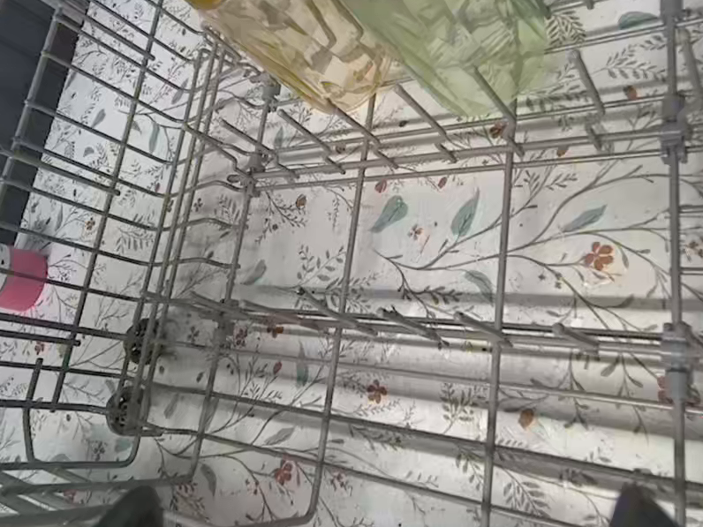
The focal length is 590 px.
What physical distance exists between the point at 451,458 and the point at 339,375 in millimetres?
98

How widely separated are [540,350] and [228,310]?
23.3 centimetres

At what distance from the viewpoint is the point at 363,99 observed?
0.408 metres

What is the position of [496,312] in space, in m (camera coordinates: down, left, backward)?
(0.025, -0.087, -0.358)

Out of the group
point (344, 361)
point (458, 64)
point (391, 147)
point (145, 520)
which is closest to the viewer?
point (145, 520)

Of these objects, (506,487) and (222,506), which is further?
(222,506)

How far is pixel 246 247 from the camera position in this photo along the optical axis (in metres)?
0.510

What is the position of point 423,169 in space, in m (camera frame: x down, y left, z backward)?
(-0.065, -0.052, -0.420)

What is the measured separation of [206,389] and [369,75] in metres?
0.241

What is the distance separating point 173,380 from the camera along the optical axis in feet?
1.716

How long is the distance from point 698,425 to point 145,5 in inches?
28.21

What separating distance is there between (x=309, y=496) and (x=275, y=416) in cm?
5.9

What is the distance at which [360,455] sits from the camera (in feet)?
1.309

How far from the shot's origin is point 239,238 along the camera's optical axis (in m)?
0.477

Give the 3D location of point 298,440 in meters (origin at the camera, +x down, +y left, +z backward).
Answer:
(0.111, 0.035, -0.431)

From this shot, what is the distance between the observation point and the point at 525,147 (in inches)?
14.56

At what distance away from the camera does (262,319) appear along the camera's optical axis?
0.452m

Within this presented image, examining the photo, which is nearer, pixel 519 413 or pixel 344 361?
pixel 519 413

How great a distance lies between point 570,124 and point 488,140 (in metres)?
0.055

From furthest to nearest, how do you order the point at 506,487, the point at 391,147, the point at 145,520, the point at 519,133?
the point at 391,147, the point at 519,133, the point at 506,487, the point at 145,520

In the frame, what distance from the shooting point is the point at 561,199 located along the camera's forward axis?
0.354m

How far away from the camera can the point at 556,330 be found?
0.319 meters

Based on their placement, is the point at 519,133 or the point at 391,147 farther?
the point at 391,147
